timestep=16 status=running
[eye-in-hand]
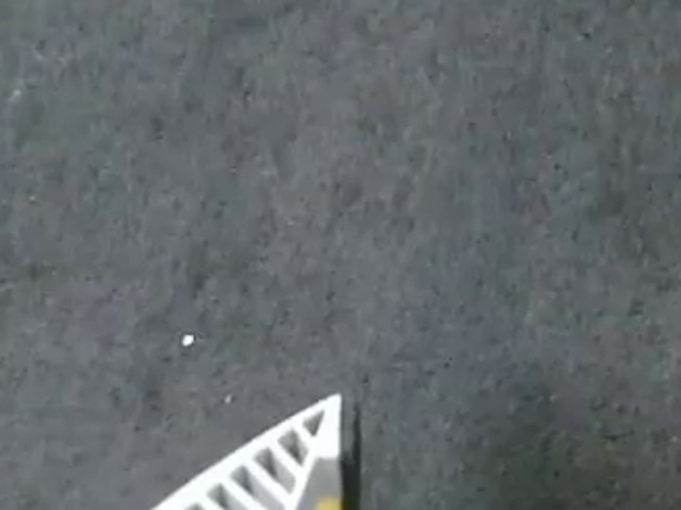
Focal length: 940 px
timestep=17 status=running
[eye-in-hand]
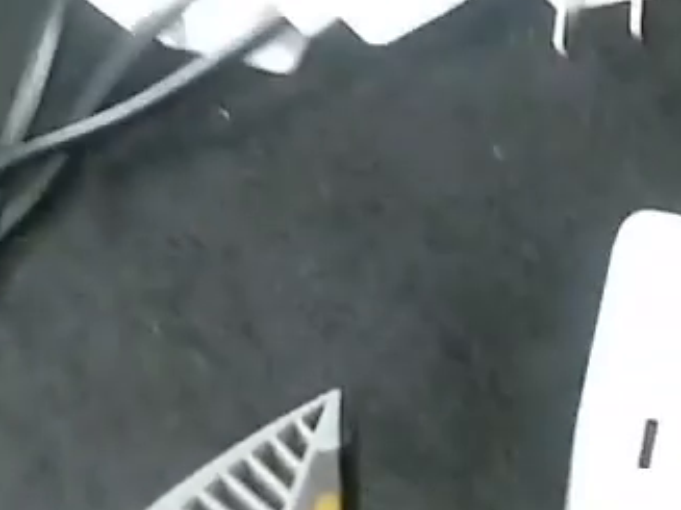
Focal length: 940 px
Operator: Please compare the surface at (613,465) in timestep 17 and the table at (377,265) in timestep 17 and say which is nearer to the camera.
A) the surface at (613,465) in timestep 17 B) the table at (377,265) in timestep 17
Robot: A
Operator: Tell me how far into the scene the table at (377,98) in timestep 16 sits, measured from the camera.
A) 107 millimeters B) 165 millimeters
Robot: B
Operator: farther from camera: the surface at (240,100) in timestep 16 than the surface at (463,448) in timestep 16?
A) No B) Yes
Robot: B
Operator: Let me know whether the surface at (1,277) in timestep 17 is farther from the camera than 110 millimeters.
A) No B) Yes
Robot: B
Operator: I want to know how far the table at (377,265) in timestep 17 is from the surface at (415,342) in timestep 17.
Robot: 16 millimeters
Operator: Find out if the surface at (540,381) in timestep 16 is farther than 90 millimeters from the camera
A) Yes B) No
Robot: A
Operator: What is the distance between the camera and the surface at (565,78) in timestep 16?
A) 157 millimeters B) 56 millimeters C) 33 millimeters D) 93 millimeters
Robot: A
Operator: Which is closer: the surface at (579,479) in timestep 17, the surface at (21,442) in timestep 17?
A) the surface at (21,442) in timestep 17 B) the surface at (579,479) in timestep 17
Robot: B
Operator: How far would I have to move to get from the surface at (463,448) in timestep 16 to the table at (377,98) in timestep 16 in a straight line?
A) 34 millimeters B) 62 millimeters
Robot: B
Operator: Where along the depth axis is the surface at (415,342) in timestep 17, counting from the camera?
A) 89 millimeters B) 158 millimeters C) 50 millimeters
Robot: B
